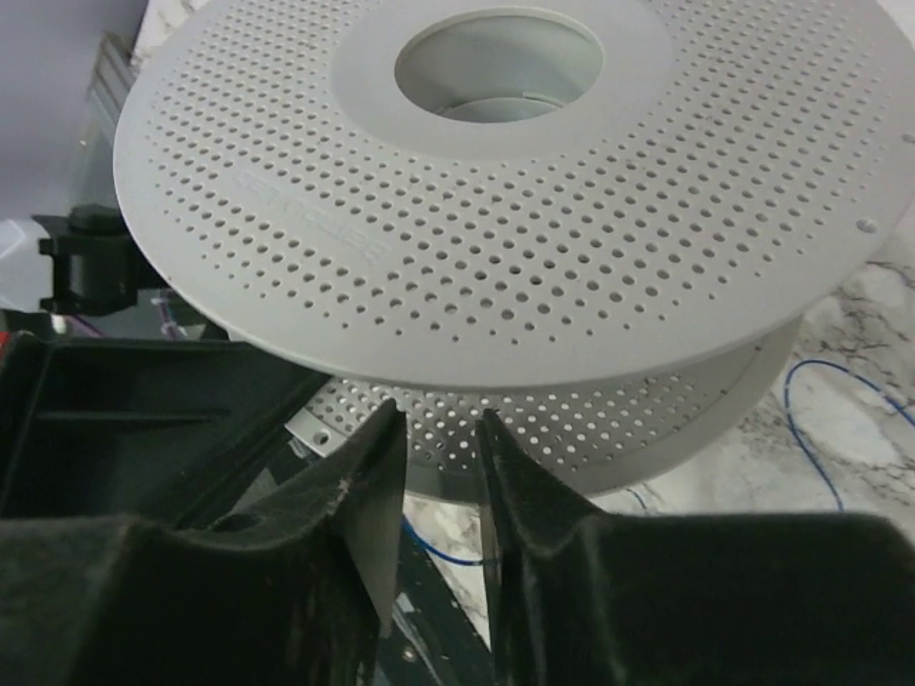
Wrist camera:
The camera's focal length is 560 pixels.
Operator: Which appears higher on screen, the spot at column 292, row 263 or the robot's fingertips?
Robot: The spot at column 292, row 263
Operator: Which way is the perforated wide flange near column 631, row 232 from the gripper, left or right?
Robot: Right
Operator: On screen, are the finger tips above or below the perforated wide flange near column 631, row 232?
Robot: Below
